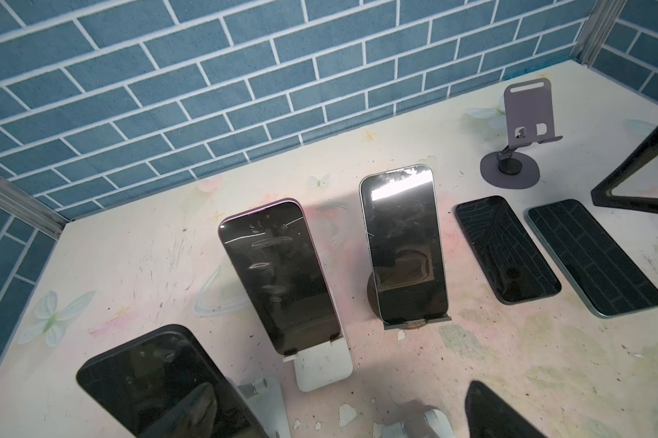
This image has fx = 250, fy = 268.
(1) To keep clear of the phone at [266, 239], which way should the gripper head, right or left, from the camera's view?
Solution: right
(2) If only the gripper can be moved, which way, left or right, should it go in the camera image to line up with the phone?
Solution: left
